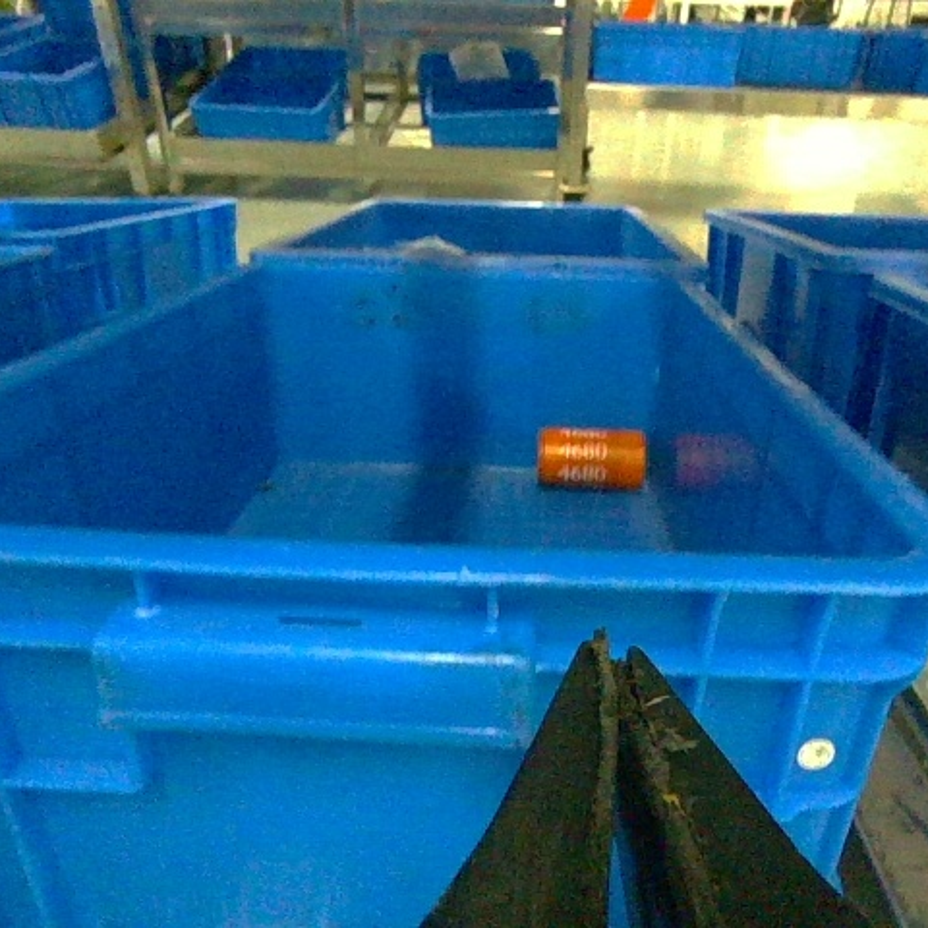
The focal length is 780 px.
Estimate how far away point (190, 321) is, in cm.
44.3
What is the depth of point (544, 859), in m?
0.064
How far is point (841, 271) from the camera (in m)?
0.588
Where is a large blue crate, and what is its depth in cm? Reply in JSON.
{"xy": [795, 271], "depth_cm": 66.8}
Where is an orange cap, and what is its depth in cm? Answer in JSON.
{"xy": [592, 459], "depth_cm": 56.3}
